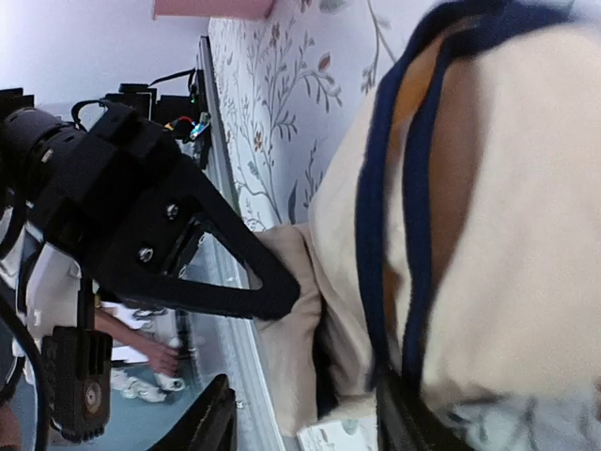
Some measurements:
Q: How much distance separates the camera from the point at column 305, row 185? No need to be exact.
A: 6 inches
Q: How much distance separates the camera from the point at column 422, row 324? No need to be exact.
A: 3 inches
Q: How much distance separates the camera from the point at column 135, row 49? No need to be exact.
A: 20 inches
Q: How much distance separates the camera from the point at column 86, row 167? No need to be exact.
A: 4 inches
